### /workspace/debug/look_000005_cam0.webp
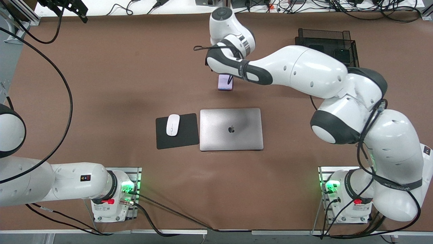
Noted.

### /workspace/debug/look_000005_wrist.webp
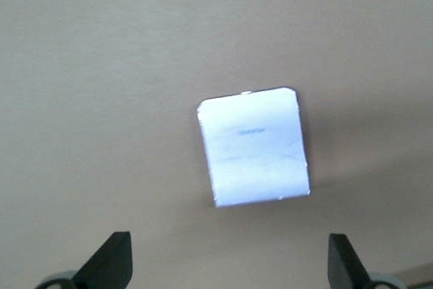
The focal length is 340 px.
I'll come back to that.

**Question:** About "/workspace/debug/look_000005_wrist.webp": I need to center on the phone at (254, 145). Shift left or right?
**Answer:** Pretty sure it's right.

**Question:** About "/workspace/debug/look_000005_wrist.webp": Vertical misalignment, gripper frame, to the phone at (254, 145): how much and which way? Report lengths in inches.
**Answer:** Offset is 1.1 inches up.

